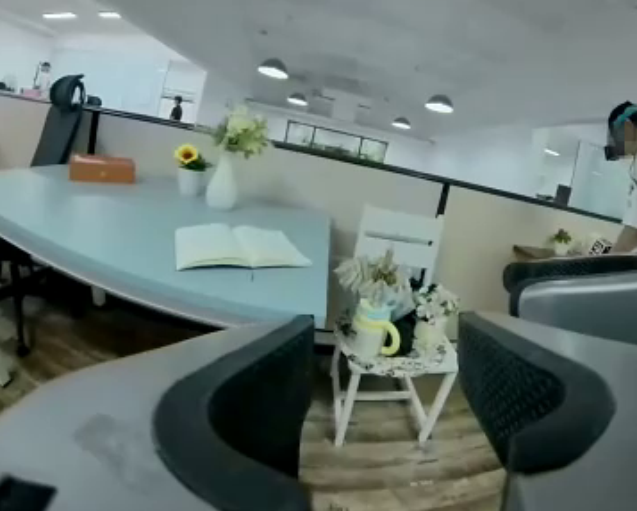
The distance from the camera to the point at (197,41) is 136 in.
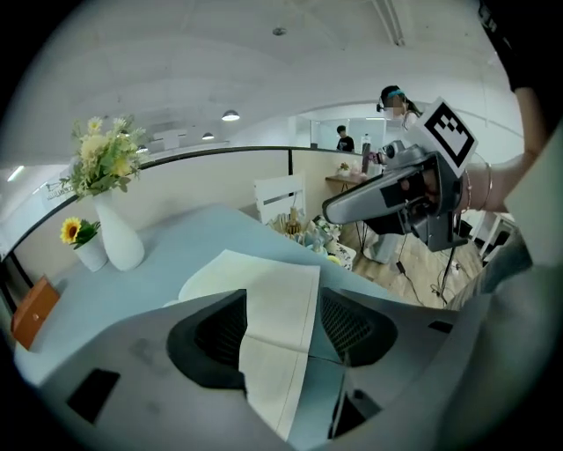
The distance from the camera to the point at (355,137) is 137 in.
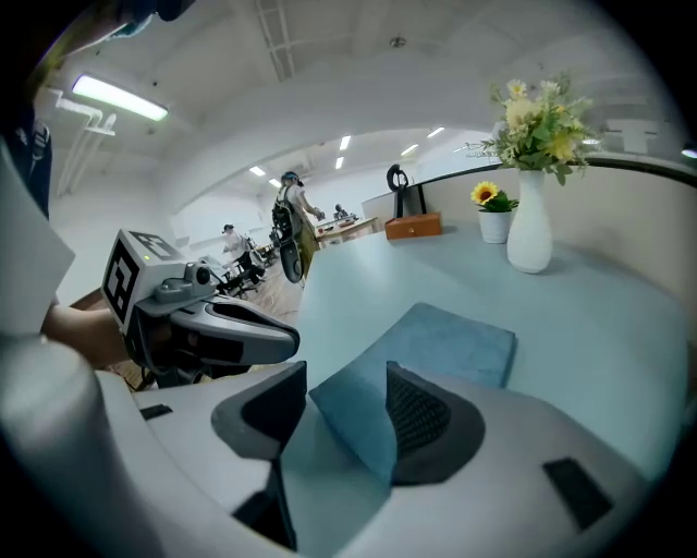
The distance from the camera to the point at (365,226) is 76 in.
